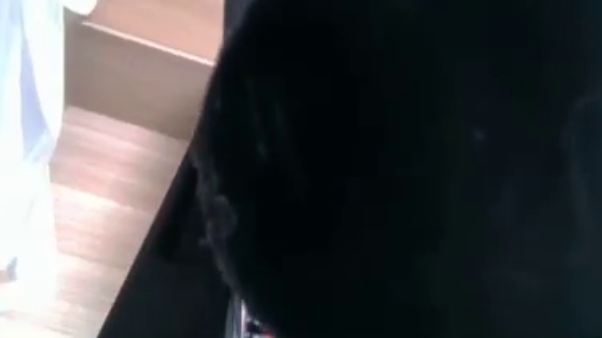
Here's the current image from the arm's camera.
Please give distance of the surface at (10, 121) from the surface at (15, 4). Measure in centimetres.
Looks like 10.6 centimetres.
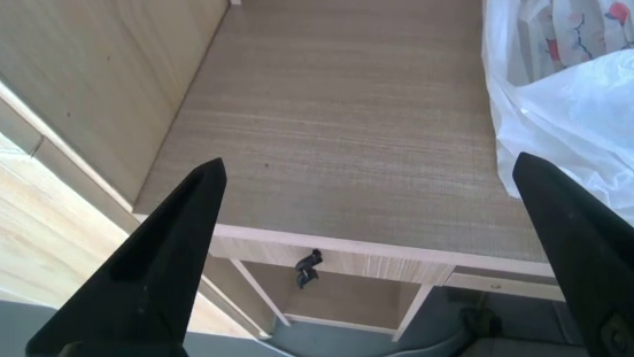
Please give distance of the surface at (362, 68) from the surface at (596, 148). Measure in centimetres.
Looks like 24.7 centimetres.
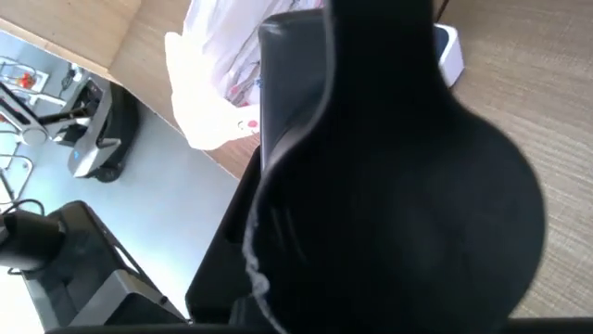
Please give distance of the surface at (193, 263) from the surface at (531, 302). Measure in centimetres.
Looks like 126.0 centimetres.
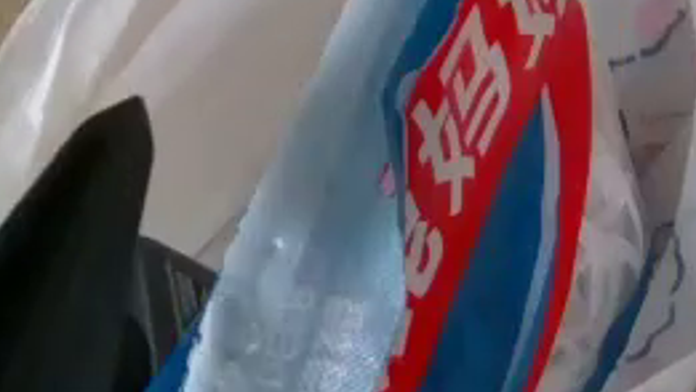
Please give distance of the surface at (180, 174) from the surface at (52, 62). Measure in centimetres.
Looks like 5.7 centimetres.
